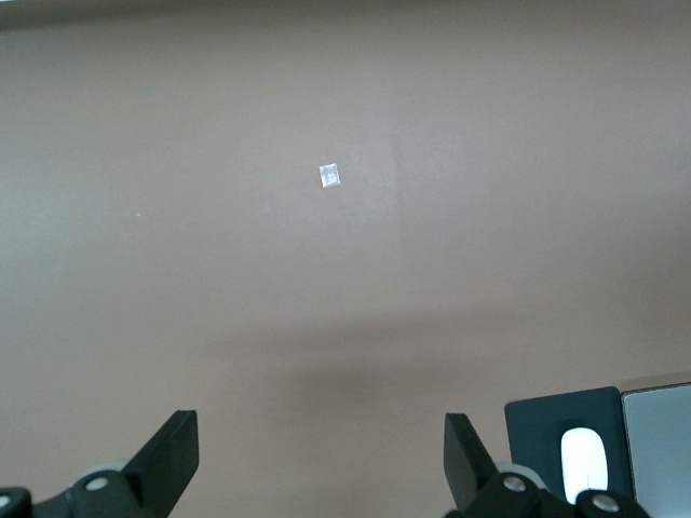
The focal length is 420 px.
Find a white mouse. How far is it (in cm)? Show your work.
Location: (584, 459)
Endpoints: (563, 466), (606, 462)
Size in the image = √((606 - 563)² + (466 - 462)²) = 43 px
True size ≈ 6.0 cm
Depth = focal length × true size / size in the image = 420 × 6.0 / 43 = 58.6 cm
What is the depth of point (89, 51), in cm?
58.2
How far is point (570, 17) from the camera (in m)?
0.552
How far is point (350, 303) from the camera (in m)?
0.594
